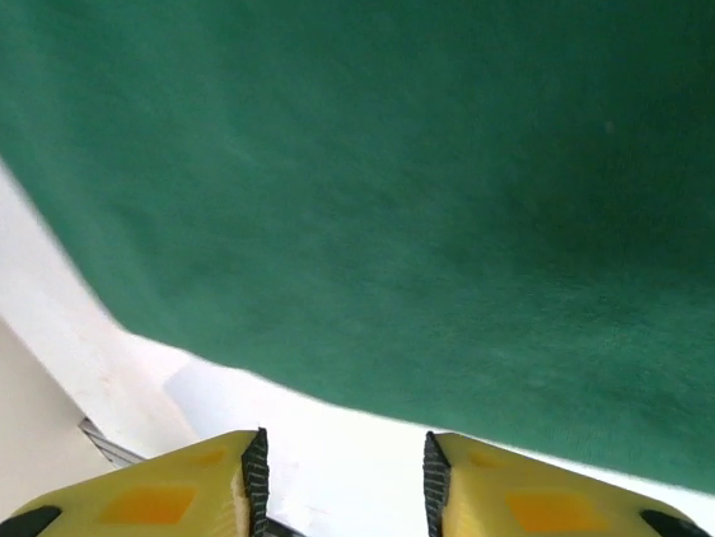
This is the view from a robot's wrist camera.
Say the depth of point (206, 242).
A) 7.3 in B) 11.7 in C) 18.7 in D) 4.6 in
A)
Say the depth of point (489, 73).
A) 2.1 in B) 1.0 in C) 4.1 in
C)
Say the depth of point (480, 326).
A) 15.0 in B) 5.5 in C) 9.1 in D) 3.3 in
B)
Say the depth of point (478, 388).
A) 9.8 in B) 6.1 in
B)
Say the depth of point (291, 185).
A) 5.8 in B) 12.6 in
A)
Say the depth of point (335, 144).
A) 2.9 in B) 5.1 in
B)
